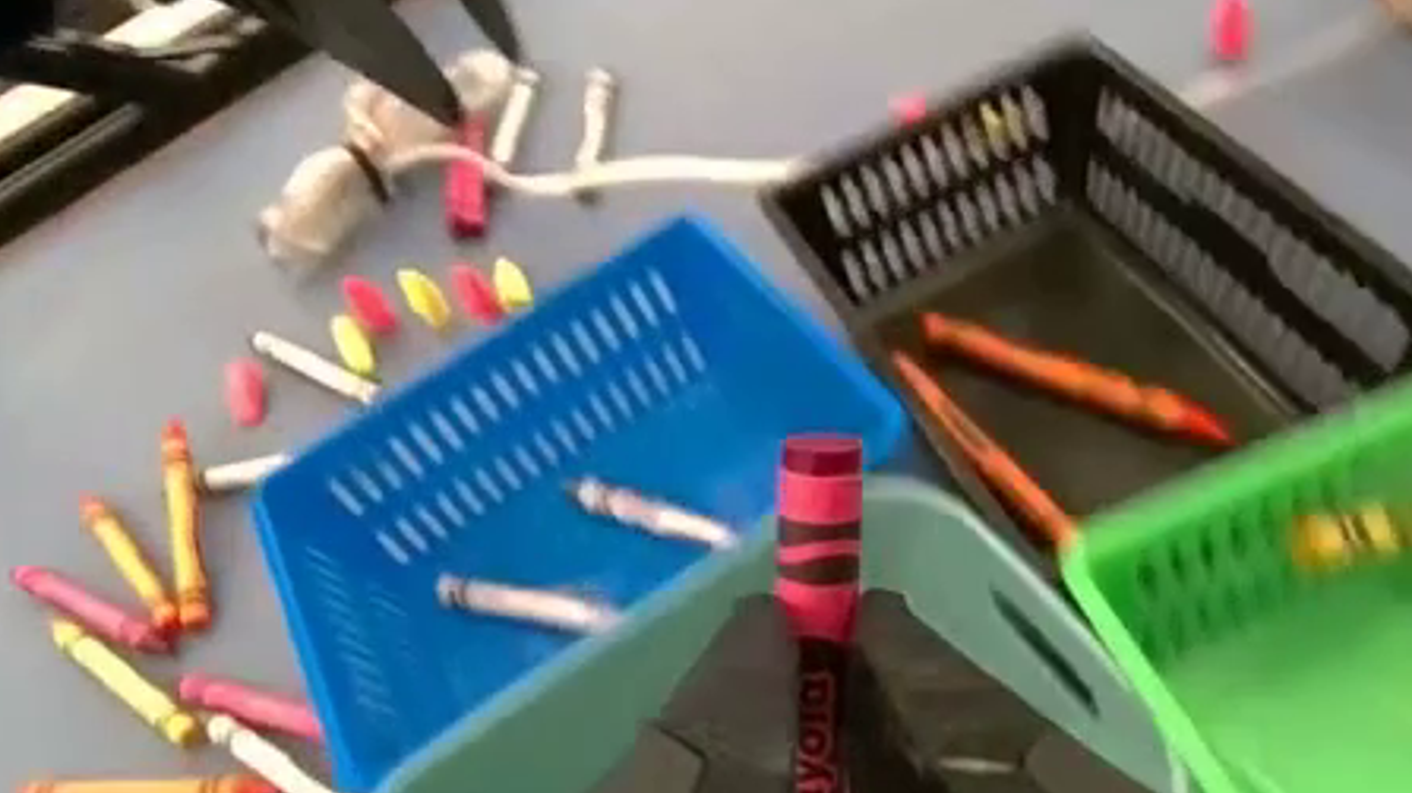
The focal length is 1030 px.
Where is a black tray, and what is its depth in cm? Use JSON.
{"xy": [1091, 229], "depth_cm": 32.9}
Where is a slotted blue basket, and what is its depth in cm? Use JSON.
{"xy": [649, 383], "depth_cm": 32.7}
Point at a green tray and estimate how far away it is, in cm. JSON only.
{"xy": [1363, 734], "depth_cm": 22.2}
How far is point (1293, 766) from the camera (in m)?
0.221
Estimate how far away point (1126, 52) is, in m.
0.382
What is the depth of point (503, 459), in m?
0.317
